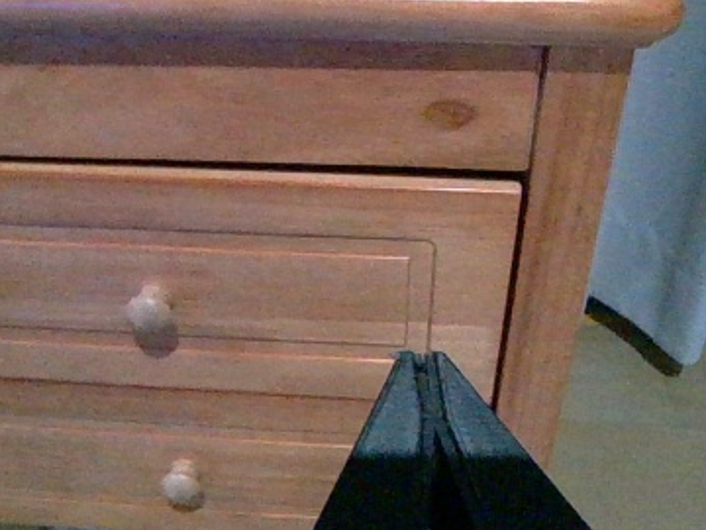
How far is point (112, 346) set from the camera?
18.26 inches

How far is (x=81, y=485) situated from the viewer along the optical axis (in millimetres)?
550

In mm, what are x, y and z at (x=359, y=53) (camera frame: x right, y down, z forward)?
(3, -95, 345)

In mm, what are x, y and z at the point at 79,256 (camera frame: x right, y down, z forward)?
(-149, -5, 426)

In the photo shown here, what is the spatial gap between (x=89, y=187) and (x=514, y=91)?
0.22m

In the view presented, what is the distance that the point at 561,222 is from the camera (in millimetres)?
389

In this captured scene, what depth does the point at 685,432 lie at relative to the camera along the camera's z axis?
0.80 meters

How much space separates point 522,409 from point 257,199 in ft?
0.67

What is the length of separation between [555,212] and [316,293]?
0.13m

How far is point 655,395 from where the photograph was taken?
83.8cm

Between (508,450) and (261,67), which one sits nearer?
(508,450)

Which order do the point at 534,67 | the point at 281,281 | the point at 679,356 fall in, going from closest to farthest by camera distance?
the point at 534,67
the point at 281,281
the point at 679,356

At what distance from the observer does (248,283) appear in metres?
0.43

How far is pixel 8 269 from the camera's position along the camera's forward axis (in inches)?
17.20

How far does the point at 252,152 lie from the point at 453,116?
100mm

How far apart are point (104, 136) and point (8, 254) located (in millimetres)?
100

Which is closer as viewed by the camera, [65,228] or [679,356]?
[65,228]

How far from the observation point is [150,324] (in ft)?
1.44

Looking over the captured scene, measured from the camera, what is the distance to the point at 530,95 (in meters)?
0.35

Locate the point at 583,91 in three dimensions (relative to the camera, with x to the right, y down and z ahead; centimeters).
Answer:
(10.4, -7.9, 34.8)

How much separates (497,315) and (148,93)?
0.707ft

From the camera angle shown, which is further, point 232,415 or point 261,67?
point 232,415

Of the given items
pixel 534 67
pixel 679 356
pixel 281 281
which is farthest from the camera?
pixel 679 356
